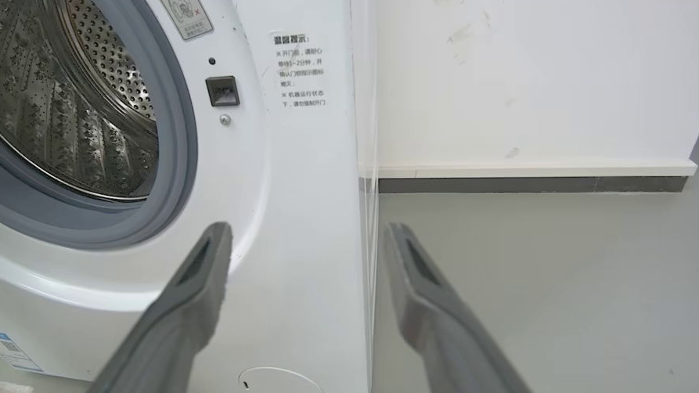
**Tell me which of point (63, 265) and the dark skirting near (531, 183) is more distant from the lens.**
the dark skirting near (531, 183)

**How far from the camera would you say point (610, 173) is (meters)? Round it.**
0.89 meters

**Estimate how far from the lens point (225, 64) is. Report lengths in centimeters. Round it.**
27 centimeters

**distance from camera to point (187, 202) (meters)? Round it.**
0.34 meters

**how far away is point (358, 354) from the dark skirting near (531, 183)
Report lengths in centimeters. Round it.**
69 centimeters

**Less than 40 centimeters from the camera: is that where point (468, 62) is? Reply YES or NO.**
NO

